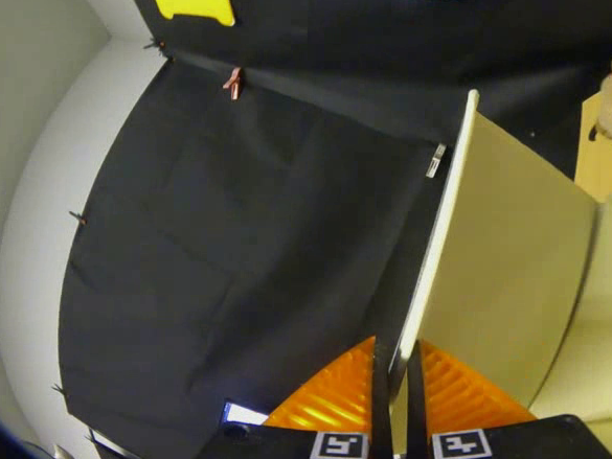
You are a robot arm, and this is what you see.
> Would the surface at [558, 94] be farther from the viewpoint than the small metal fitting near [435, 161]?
no
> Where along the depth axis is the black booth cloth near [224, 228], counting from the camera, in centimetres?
106.6cm
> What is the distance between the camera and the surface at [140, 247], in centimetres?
112.3cm
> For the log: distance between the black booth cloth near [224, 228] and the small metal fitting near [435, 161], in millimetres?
687mm
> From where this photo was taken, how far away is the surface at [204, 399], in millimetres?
1011mm
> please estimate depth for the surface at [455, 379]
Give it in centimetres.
10.1cm
